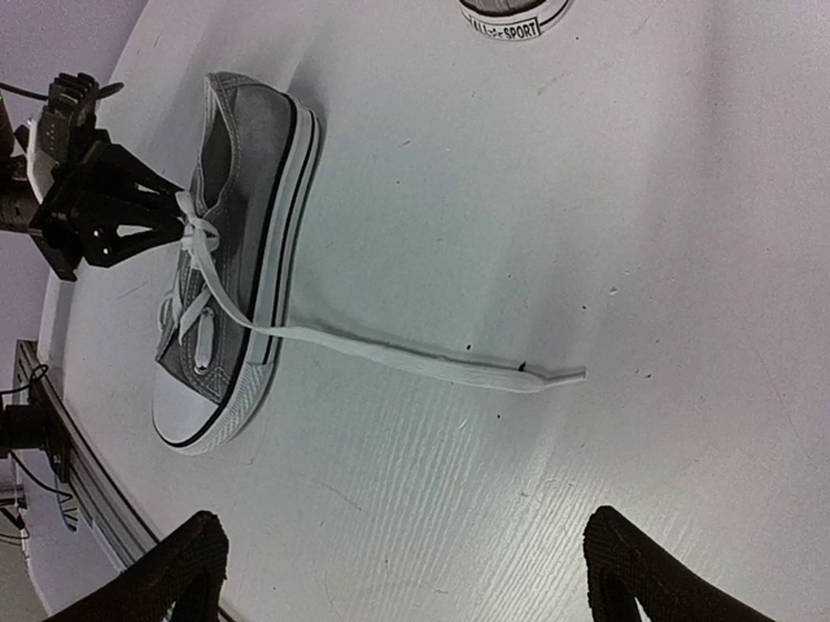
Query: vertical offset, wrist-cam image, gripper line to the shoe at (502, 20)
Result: Up by 137 millimeters
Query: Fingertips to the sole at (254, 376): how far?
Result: ~191 millimeters
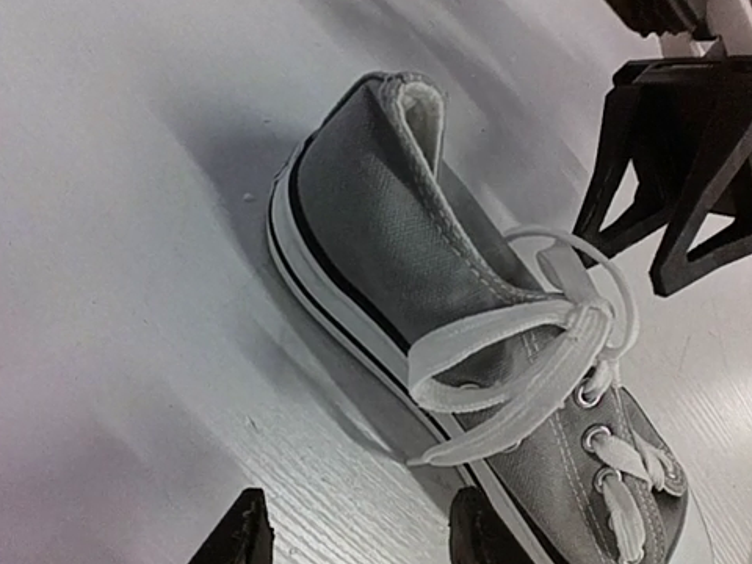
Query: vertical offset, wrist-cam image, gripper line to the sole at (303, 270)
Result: Up by 11 millimeters
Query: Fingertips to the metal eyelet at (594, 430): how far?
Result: ~91 millimeters
